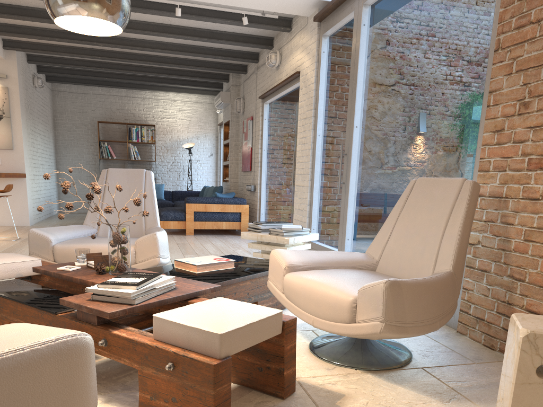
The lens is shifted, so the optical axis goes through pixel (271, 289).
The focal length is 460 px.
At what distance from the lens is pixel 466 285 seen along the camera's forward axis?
2.95 meters

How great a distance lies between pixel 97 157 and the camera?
1139cm

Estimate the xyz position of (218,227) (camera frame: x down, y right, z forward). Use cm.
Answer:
(-106, -91, 790)

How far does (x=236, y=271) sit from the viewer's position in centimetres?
306

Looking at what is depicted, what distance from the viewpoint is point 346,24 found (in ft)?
15.6

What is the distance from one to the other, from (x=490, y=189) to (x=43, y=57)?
28.8ft

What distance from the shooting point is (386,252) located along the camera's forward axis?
2.84 m

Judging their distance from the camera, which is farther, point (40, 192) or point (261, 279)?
point (40, 192)

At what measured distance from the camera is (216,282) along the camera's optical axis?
272 cm

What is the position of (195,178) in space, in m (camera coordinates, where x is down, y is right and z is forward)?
(-2.92, -2.00, 12.13)

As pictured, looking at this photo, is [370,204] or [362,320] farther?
[370,204]

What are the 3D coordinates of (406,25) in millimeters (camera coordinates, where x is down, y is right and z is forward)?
(-2117, 1084, 3699)

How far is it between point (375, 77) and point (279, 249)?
2.40 meters

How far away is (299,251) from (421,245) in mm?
708

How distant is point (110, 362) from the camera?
2.35 metres

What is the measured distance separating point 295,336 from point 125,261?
112 cm

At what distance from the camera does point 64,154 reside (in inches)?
440

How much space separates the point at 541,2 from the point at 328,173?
304 centimetres

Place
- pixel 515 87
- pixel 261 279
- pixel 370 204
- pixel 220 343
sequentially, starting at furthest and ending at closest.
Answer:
pixel 370 204 → pixel 261 279 → pixel 515 87 → pixel 220 343

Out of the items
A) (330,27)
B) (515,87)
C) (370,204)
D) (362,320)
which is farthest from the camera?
(330,27)

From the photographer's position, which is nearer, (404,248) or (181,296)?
(181,296)

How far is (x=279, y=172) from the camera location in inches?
281

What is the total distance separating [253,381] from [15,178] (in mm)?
7806
